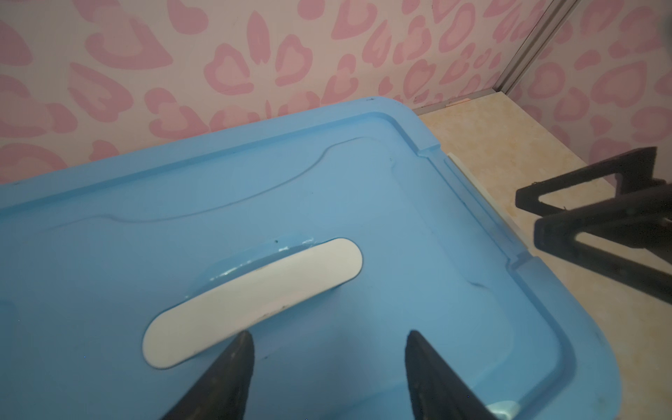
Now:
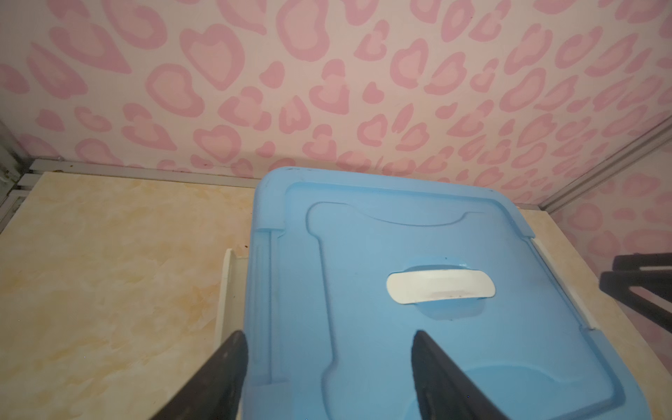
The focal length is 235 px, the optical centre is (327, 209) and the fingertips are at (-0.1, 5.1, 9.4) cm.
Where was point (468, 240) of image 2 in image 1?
[325, 192]
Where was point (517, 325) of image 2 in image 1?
[398, 307]
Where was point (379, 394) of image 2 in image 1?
out of view
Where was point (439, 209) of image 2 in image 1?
[279, 160]
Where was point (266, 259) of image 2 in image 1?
out of view
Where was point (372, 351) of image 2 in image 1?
out of view
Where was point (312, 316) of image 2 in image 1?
out of view
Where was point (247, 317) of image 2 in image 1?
out of view
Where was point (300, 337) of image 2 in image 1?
out of view
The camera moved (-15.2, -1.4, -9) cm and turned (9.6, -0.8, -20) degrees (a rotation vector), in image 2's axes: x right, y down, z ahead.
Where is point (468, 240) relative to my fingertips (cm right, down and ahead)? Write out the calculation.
Match in image 1: (325, 192)
Lens distortion: small
Corrected for the turn = (325, 192) rotated by (-9.6, 0.8, 20) degrees = (327, 232)
Disparity in x = 327 - 468 = -141 px
Pixels from centre = 327 - 327 = 0 px
Depth = (focal length * move right - pixels from centre * move ahead) / disparity = (235 * (-15.2) - 0 * (-9)) / (-141) = (-3572 - 0) / (-141) = -3572 / (-141) = 25.3 cm
Right of the camera: about 15.3 cm
Down from the camera: about 3.1 cm
From the fingertips = (right, down, depth) - fingertips = (15.3, 3.1, 25.3) - (-0.1, 5.1, 9.4) = (15.4, -2.0, 15.9) cm
Would closing now pinch that exact spot? no
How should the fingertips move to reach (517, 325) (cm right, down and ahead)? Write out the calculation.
Match in image 1: (398, 307)
Lens distortion: small
Corrected for the turn = (398, 307) rotated by (-9.6, 0.8, 20) degrees = (360, 379)
Disparity in x = 360 - 517 = -157 px
Pixels from centre = 360 - 327 = 33 px
Depth = (focal length * move right - pixels from centre * move ahead) / disparity = (235 * (-15.2) - 33 * (-9)) / (-157) = (-3572 - (-297)) / (-157) = -3275 / (-157) = 20.9 cm
Right of the camera: about 17.0 cm
Down from the camera: about 9.6 cm
From the fingertips = (right, down, depth) - fingertips = (17.0, 9.6, 20.9) - (-0.1, 5.1, 9.4) = (17.1, 4.5, 11.5) cm
Would closing now pinch that exact spot? no
